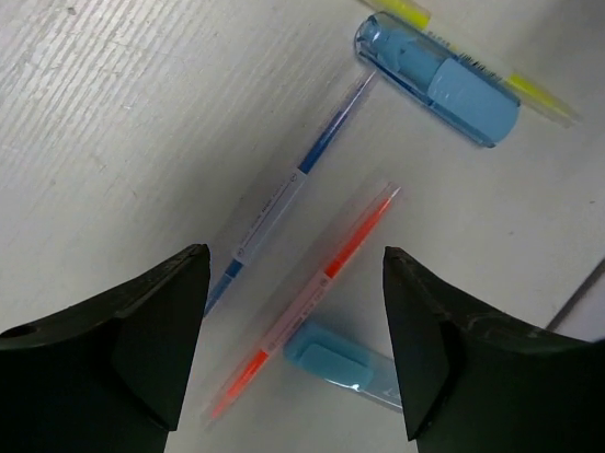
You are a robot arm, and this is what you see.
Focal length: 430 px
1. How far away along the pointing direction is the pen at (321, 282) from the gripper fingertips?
2.3 cm
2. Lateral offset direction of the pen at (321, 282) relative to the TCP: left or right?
right
